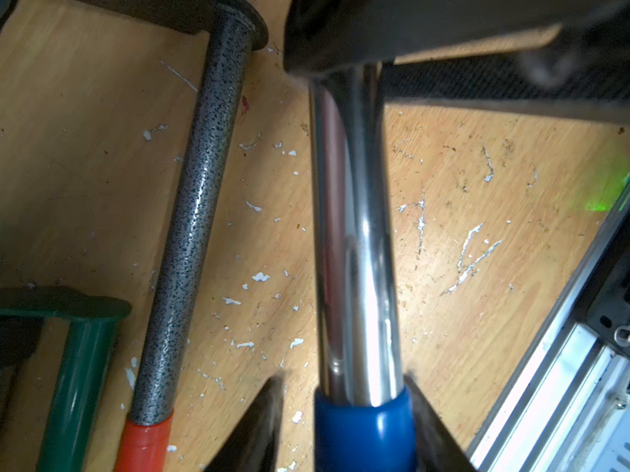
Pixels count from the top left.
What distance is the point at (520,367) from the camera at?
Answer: 195 millimetres
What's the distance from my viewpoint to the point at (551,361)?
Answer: 194 millimetres
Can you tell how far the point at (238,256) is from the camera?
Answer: 183 millimetres
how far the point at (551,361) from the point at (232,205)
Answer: 264 millimetres
